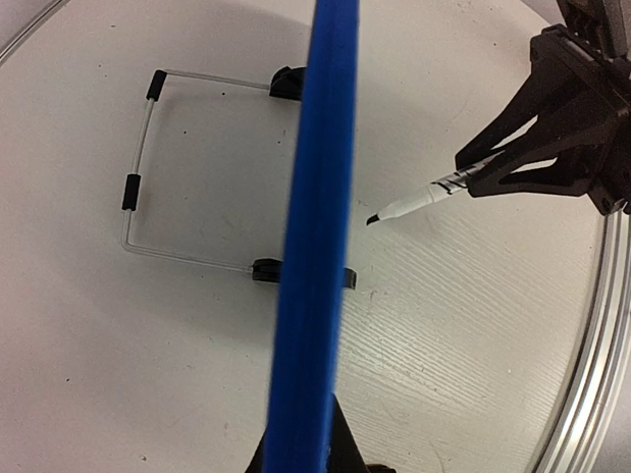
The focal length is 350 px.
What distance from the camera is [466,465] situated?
238 mm

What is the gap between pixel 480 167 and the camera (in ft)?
0.512

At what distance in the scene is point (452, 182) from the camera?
6.39 inches

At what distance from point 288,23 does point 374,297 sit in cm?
27.8

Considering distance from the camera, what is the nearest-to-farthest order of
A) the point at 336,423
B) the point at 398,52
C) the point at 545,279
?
the point at 336,423 < the point at 545,279 < the point at 398,52

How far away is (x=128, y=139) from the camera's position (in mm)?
252

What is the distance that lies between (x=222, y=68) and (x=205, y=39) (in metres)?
0.045

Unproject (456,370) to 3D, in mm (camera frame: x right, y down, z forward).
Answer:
(116, 111, 257)

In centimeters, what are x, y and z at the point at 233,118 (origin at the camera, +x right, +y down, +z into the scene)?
(-6.8, -9.8, 27.3)

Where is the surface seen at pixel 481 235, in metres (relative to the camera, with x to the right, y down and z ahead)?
(0.150, 0.000, 0.290)

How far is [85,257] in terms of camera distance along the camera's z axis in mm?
225

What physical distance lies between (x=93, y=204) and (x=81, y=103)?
4.13 inches

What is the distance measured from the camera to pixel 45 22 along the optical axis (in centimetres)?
26.3

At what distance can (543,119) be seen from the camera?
13.9 cm

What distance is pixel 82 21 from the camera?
27.1cm

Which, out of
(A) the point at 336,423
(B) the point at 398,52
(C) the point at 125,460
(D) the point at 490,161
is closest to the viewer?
(A) the point at 336,423

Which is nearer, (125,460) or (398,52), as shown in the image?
(125,460)

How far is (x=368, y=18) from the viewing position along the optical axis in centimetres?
33.2

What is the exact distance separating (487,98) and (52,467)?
0.548m

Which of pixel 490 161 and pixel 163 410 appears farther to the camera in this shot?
pixel 163 410

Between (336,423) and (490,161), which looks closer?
(336,423)

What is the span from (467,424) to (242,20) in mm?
433

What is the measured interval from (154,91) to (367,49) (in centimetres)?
21.2
